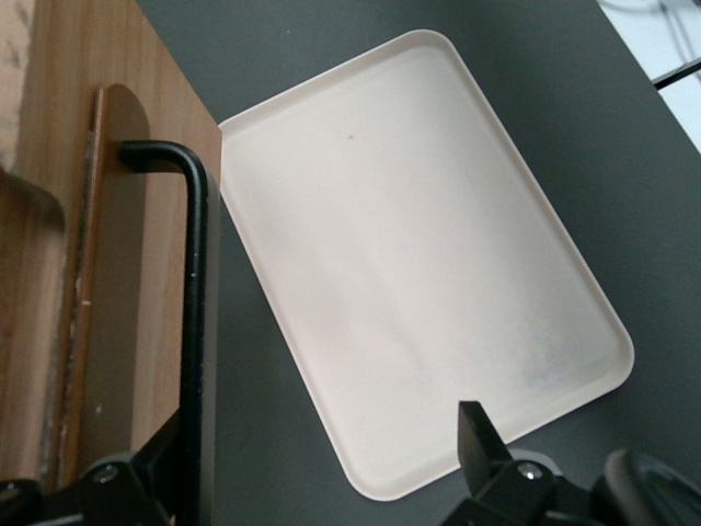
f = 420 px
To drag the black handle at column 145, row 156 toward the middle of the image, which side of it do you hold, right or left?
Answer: Right
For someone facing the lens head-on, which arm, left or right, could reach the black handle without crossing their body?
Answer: Right
